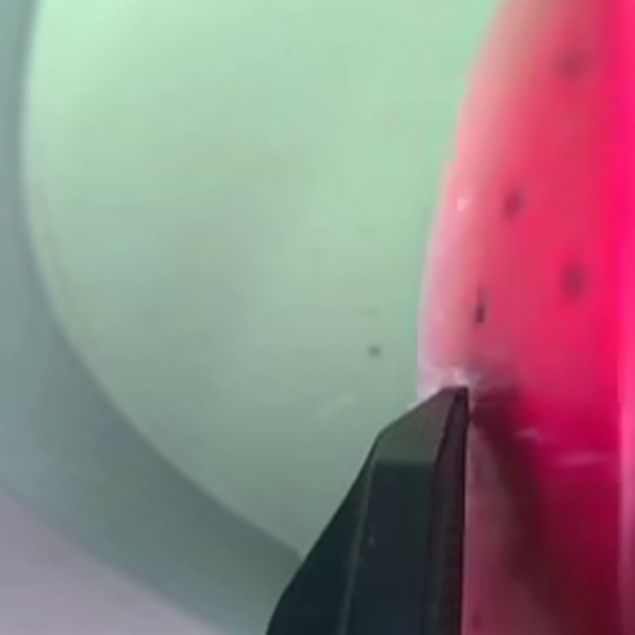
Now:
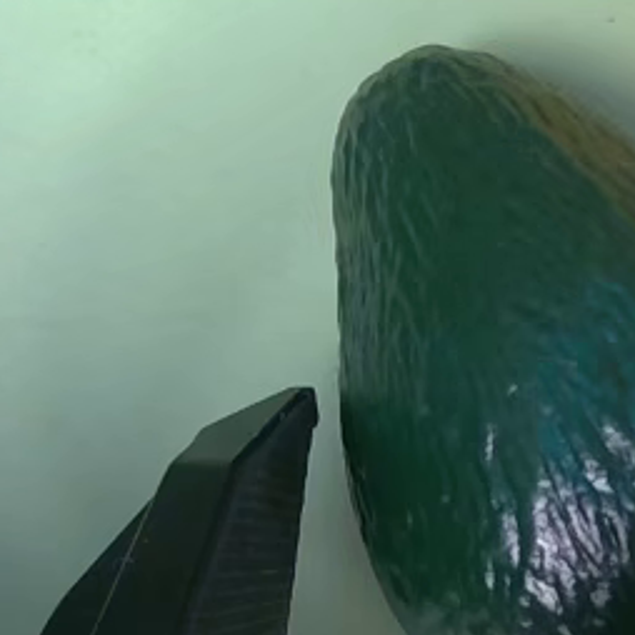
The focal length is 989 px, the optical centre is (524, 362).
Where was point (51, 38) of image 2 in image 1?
out of view
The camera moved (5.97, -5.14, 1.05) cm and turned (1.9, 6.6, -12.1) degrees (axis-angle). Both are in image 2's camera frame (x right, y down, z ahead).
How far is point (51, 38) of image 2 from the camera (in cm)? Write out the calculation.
Same point in image 1: out of view, so can't triangulate
Depth by eye: about 14.2 cm
